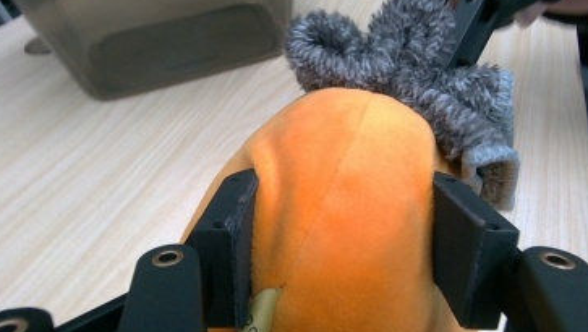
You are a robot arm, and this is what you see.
**Question:** Work out how far the surface at (x=494, y=310) is from the camera's viewpoint. A rough figure will do.
**Answer:** 0.07 m

**Question:** how far away is the plush at (x=345, y=212) from the camera in this shot
A rough figure will do.
**Answer:** 0.08 m

**Question:** Is the distance from the camera to the surface at (x=227, y=324) greater than the distance to the surface at (x=153, y=34)? (yes/no)
**Answer:** No

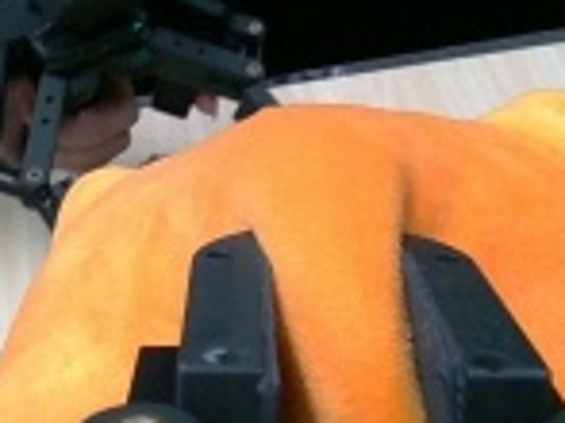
**Question:** Work out how far the surface at (x=336, y=148) is from the camera's viewpoint. A rough figure will do.
**Answer:** 0.11 m

**Question:** how far away is the orange plush toy at (x=505, y=190) from the camera in this shot
A rough figure will do.
**Answer:** 0.11 m

**Question:** Is the distance from the camera to the surface at (x=386, y=174) greater than the distance to the surface at (x=443, y=355)? (yes/no)
**Answer:** Yes

